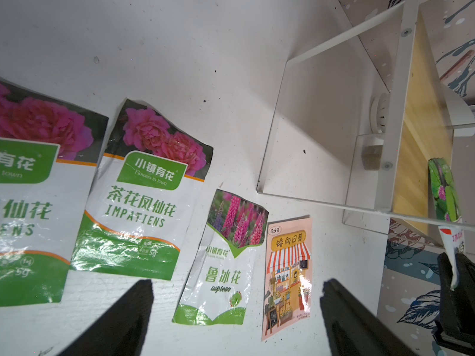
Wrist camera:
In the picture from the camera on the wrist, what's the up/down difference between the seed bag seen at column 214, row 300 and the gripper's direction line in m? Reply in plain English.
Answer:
Shift 0.158 m down to line up.
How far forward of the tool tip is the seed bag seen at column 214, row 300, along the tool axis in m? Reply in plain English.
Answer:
0.094 m ahead.
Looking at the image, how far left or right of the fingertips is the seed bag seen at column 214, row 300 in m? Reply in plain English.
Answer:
Maybe 0.029 m left.
